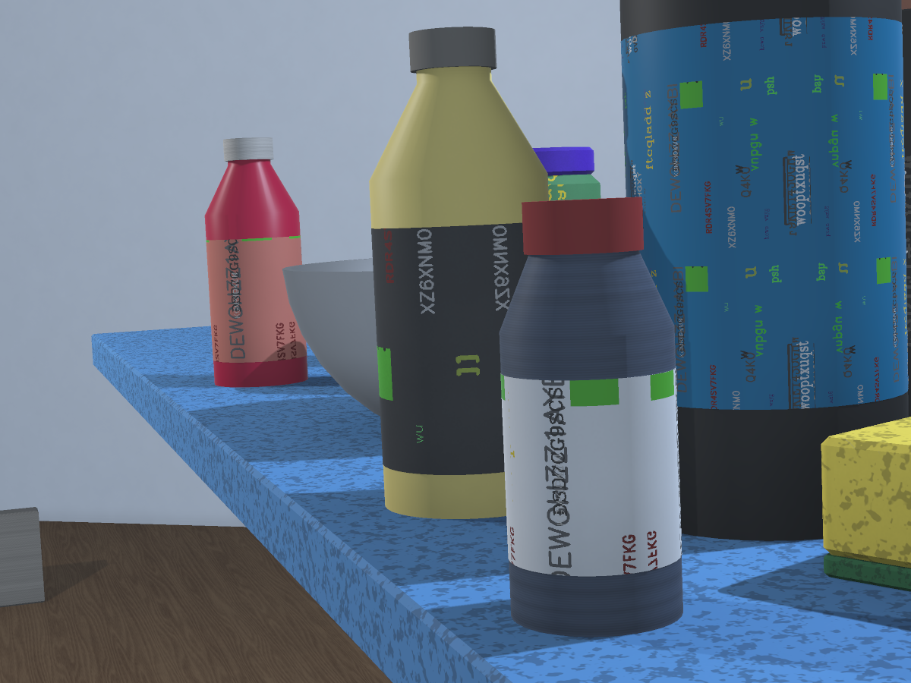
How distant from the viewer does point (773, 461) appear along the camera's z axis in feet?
1.495

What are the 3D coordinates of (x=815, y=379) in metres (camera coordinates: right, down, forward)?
(0.107, 0.011, 0.453)

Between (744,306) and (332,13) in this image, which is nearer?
(744,306)

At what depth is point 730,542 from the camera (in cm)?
45.8

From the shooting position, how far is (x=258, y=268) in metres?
0.905

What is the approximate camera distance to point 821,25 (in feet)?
1.456

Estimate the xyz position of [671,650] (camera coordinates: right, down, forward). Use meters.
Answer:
(0.050, 0.072, 0.353)

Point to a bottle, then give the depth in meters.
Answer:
(253, 272), 0.905 meters

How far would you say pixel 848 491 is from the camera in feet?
1.328

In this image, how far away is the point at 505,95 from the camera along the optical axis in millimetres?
3669

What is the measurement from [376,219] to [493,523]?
0.110 m

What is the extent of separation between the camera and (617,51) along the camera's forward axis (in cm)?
357.3

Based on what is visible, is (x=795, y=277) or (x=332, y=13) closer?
(x=795, y=277)

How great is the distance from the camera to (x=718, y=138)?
451 millimetres

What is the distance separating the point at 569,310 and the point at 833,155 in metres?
0.129

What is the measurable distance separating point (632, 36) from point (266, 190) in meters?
0.469

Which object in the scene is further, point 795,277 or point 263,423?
point 263,423

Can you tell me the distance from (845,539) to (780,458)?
52 millimetres
